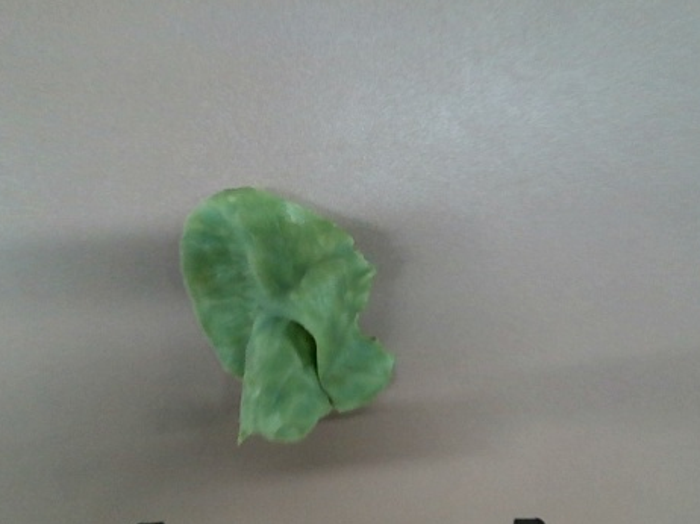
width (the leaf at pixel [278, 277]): 79 mm.
